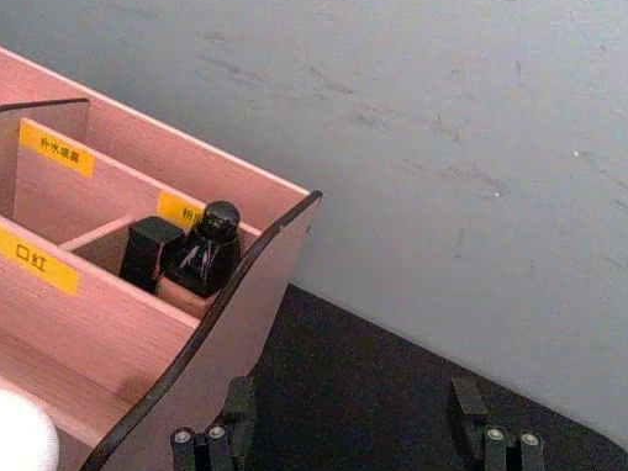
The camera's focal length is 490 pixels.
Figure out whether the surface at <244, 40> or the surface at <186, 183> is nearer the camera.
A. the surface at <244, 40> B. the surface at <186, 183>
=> B. the surface at <186, 183>
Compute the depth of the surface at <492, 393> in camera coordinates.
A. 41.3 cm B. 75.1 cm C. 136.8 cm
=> A. 41.3 cm
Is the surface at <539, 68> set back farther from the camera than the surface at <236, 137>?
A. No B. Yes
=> A. No
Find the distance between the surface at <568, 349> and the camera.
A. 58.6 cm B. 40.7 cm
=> B. 40.7 cm
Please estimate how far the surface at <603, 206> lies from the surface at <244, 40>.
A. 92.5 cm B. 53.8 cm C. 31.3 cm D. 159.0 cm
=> C. 31.3 cm
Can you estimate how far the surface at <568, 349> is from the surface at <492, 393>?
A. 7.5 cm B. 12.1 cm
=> A. 7.5 cm
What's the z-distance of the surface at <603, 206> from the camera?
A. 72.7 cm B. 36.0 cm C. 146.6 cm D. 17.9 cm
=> B. 36.0 cm
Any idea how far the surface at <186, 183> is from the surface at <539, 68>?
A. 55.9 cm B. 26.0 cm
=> B. 26.0 cm
